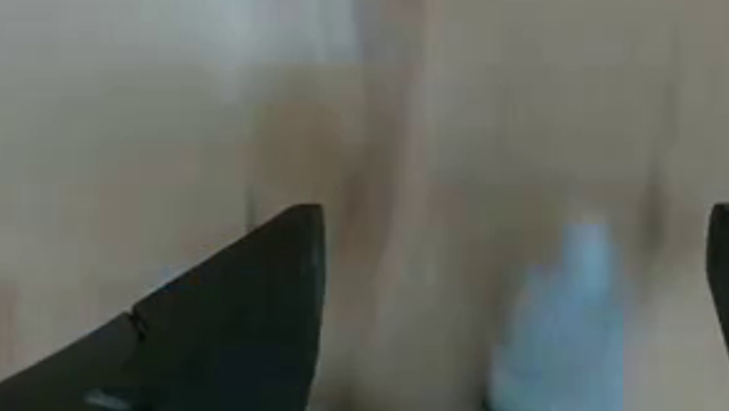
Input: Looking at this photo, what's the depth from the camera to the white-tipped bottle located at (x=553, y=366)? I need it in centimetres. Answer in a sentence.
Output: The range from the camera to the white-tipped bottle located at (x=553, y=366) is 11.6 cm.
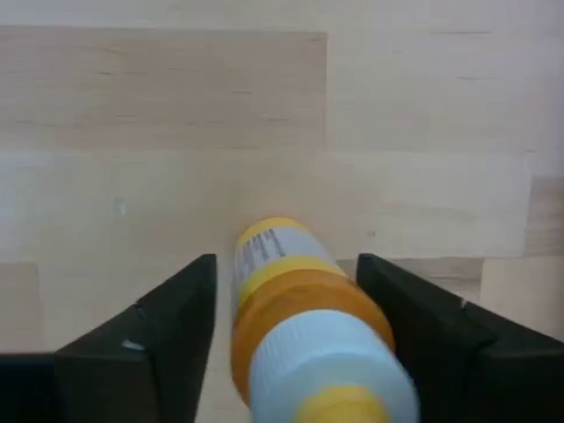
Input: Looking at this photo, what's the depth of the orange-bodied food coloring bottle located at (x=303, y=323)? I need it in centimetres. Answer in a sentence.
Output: The range from the camera to the orange-bodied food coloring bottle located at (x=303, y=323) is 6.7 cm.
